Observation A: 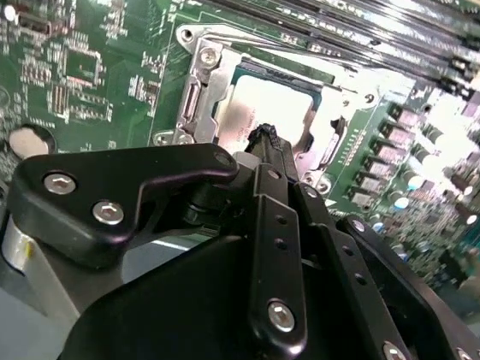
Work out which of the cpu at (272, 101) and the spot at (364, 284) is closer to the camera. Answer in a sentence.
The closer one is the spot at (364, 284).
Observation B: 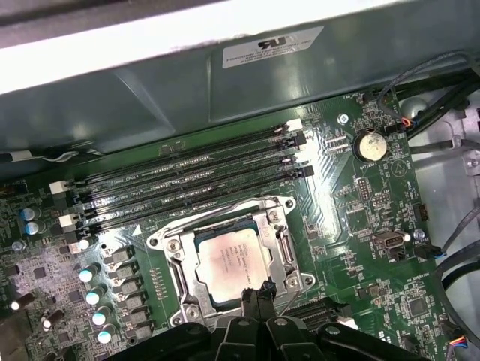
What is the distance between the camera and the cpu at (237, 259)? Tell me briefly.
19.6 centimetres, roughly.
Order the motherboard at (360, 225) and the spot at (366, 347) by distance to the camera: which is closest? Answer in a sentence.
That would be the spot at (366, 347).
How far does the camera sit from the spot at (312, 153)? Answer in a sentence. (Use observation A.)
It's 17.5 centimetres away.
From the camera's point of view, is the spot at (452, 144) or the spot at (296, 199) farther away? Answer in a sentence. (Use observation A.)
The spot at (452, 144) is the more distant one.
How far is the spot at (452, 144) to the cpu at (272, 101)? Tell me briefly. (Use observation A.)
Just about 10.6 centimetres.
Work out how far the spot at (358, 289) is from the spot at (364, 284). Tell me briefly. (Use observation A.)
Best guess: 0.5 centimetres.
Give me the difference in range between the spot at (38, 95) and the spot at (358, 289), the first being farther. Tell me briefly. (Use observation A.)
Around 9.2 centimetres deeper.
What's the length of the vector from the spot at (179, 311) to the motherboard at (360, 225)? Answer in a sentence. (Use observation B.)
That's roughly 14.0 centimetres.
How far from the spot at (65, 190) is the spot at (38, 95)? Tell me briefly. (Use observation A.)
Best guess: 12.8 centimetres.
